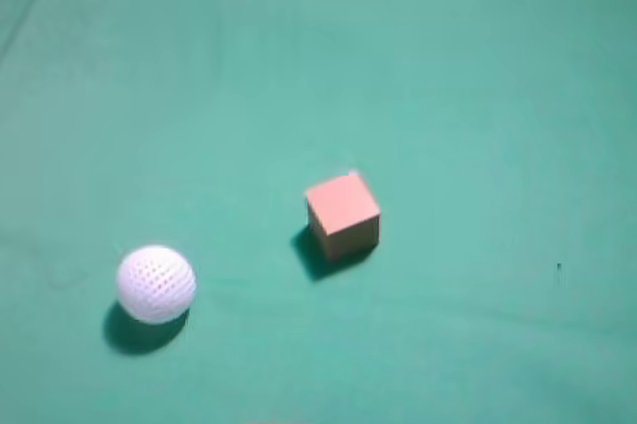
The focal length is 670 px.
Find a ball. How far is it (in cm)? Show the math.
Pixel: (157, 284)
Edges: (117, 285), (195, 285)
Size in pixels = 195 - 117 = 78 px
Actual size: about 3.9 cm
Depth = focal length * actual size / size in pixels = 670 * 3.9 / 78 = 33.5 cm
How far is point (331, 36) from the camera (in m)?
0.449
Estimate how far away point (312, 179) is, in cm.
39.7
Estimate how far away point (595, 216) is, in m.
0.370
